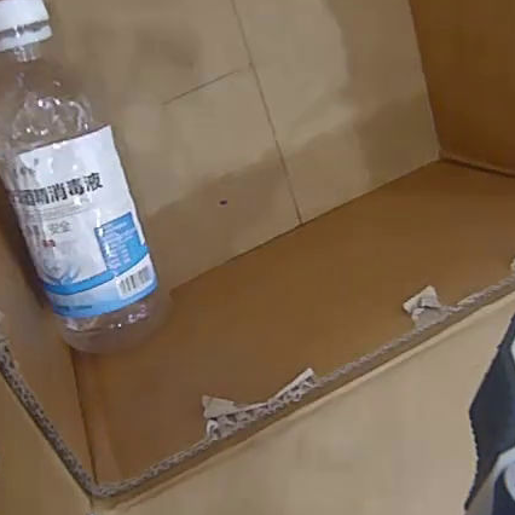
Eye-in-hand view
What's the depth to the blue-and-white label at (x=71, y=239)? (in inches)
Approx. 11.4 inches.
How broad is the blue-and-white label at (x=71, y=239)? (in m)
Approx. 0.056 metres.
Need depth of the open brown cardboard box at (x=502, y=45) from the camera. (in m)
Approx. 0.311 metres.
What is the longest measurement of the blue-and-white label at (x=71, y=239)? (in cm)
Approx. 9.0 centimetres.
